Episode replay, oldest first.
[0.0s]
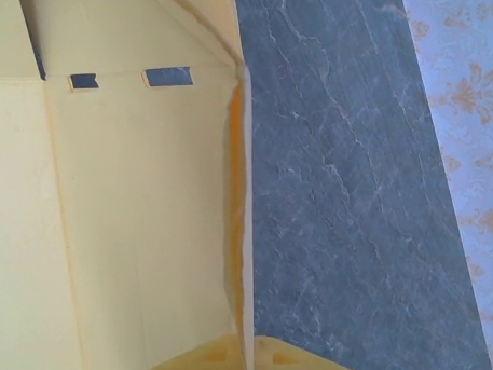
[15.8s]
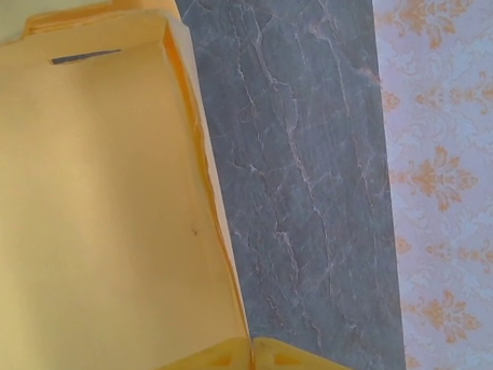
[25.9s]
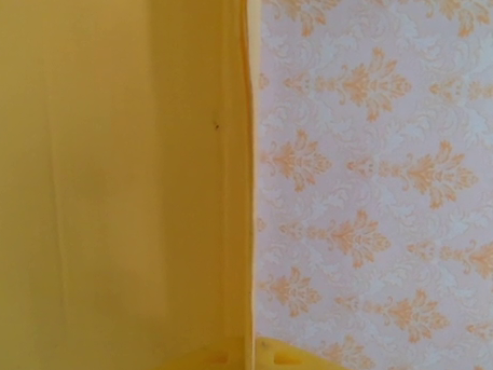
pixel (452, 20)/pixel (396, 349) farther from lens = Pixel (396, 349).
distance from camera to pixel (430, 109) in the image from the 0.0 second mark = 40.6cm.
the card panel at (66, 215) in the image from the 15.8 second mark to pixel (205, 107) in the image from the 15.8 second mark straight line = 10.4cm.
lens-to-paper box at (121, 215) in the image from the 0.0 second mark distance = 20.2cm.
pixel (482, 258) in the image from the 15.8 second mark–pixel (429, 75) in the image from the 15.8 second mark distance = 16.9cm.
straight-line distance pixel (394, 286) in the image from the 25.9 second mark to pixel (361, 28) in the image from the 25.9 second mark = 23.9cm.
